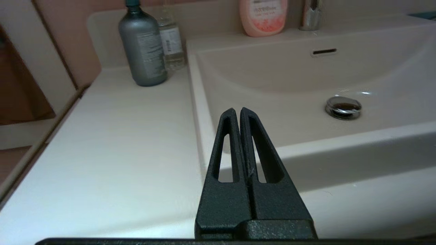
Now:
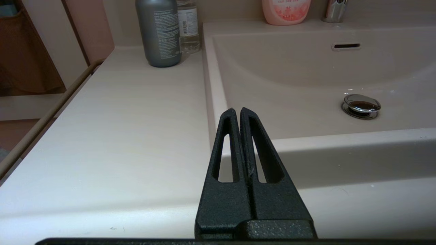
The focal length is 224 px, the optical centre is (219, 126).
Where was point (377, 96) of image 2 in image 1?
[357, 97]
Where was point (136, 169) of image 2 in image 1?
[129, 190]
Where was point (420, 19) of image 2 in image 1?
[389, 22]
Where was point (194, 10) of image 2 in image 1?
[176, 29]
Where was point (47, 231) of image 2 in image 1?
out of view
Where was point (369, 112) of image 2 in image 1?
[351, 113]
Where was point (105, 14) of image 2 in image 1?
[89, 39]
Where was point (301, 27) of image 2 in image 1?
[280, 37]
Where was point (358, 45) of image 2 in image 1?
[335, 50]
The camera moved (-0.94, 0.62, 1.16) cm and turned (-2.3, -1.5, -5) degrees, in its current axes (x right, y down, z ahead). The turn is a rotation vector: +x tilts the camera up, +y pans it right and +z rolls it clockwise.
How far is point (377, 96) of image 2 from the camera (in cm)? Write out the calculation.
Same point in image 1: (357, 97)
Lens distortion: small
Corrected for the turn = (357, 97) rotated by (2.3, 1.5, 5) degrees = (368, 100)
Disparity in x = 368 − 377 = -9 px, too small to triangulate
Estimated depth ≈ 48.9 cm
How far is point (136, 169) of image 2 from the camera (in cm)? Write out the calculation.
Same point in image 1: (129, 190)
Lens distortion: small
Corrected for the turn = (129, 190) rotated by (2.3, 1.5, 5) degrees = (132, 172)
Disparity in x = 132 − 136 = -4 px, too small to triangulate
Estimated depth ≈ 25.6 cm
